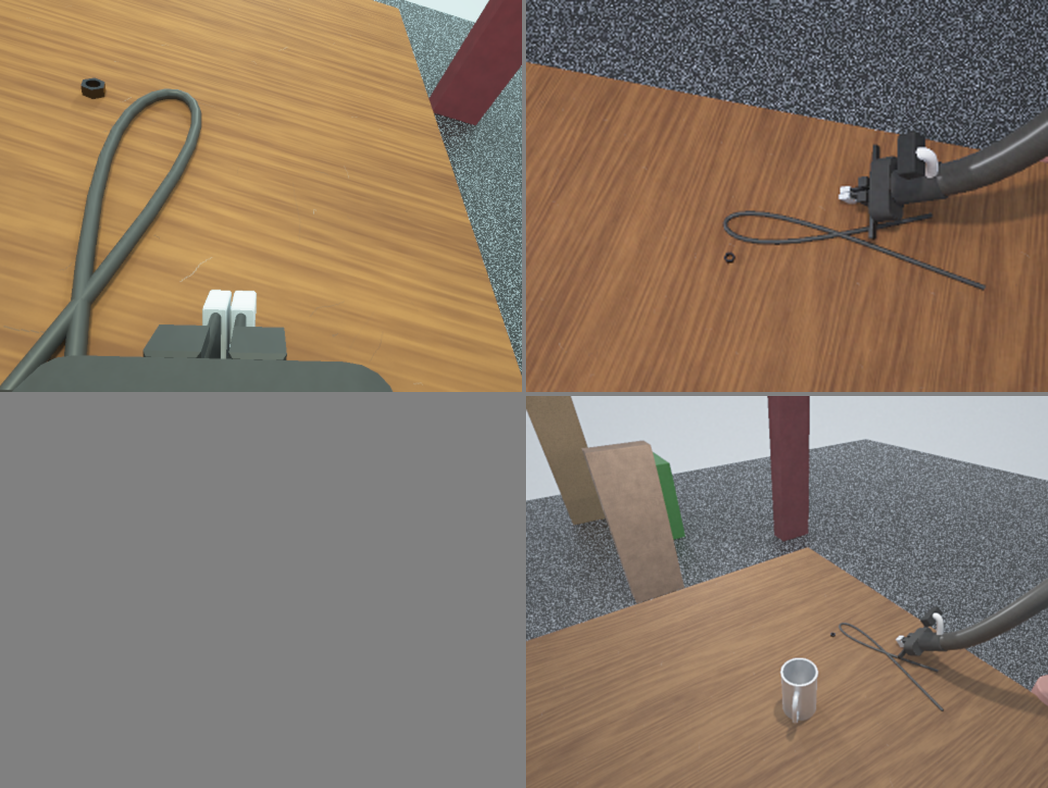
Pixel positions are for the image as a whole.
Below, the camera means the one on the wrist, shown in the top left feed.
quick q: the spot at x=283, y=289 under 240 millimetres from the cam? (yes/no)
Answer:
yes
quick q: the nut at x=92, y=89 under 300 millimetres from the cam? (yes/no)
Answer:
yes
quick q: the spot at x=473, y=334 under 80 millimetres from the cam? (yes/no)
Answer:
no
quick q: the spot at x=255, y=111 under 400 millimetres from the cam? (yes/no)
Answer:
yes
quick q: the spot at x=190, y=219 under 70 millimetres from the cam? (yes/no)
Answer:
no
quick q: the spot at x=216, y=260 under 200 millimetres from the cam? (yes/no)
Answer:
yes
